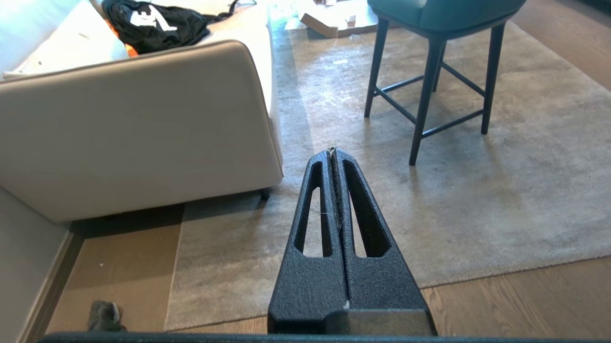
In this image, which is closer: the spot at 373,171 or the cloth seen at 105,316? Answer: cloth seen at 105,316
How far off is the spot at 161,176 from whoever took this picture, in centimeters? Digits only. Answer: 99
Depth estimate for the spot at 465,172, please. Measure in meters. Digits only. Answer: 1.21
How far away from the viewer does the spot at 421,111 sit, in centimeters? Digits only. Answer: 114
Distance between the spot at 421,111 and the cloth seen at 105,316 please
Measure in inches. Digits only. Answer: 50
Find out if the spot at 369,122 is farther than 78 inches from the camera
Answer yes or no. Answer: No
